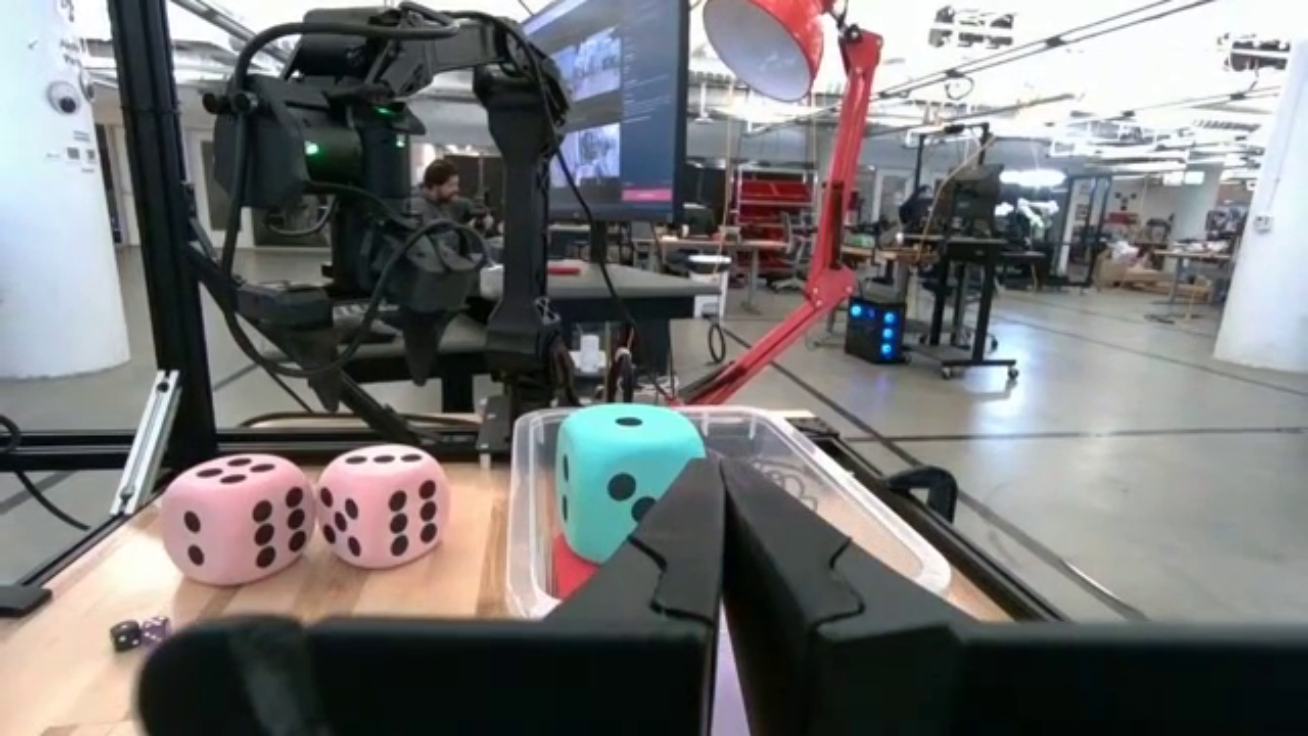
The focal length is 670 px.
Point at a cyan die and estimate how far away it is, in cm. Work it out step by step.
Position in the image: (628, 442)
Endpoints: (559, 518), (662, 407)
Span in pixels = sqrt((662 - 559)^2 + (518 - 407)^2) = 151 px
Physical span ≈ 9.4 cm
Depth = focal length * physical span / span in pixels = 670 * 9.4 / 151 = 41.7 cm
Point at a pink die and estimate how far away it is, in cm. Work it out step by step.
Position in the image: (238, 501)
Endpoints: (232, 456), (245, 580)
Span in pixels = sqrt((245 - 232)^2 + (580 - 456)^2) = 125 px
Physical span ≈ 9.7 cm
Depth = focal length * physical span / span in pixels = 670 * 9.7 / 125 = 52.0 cm
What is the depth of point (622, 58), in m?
1.08
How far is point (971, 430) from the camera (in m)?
3.51
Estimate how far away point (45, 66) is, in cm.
331.1
